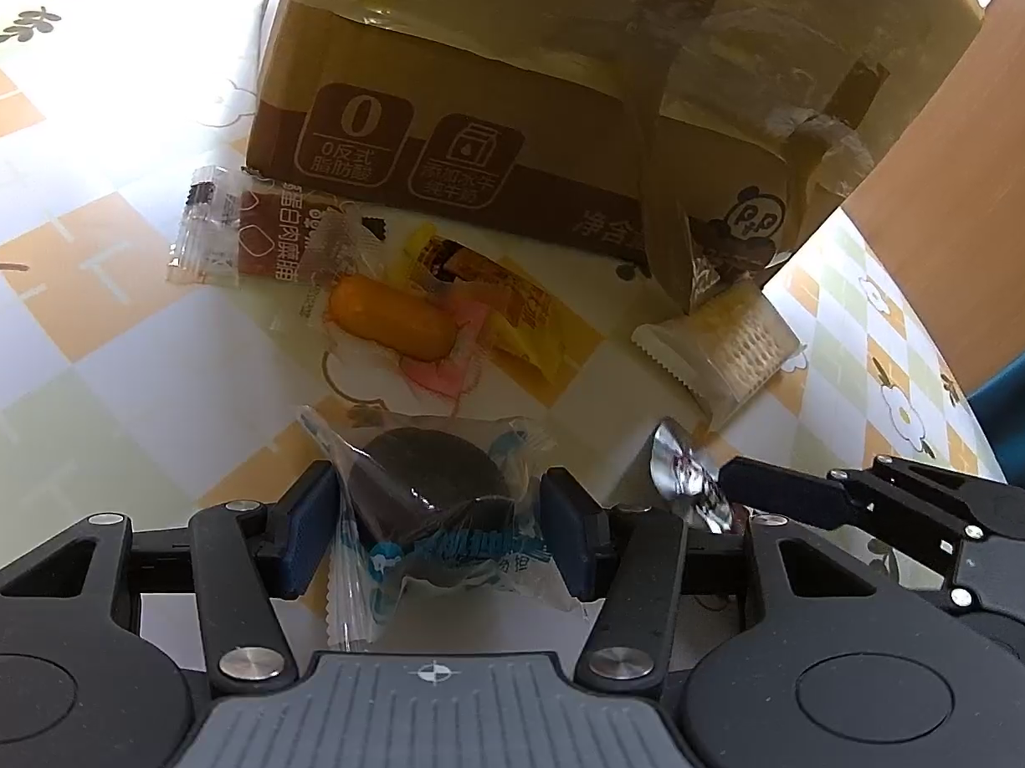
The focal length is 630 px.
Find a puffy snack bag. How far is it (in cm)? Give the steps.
Pixel: (524, 326)
Edges: (405, 246), (562, 345)
Size in pixels = sqrt((562 - 405)**2 + (345 - 246)**2) = 186 px
Real size ~ 6.9 cm
Distance = focal length * real size / size in pixels = 630 * 6.9 / 186 = 23.4 cm
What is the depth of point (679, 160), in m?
0.224
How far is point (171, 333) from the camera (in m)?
0.166
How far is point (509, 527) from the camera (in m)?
0.132
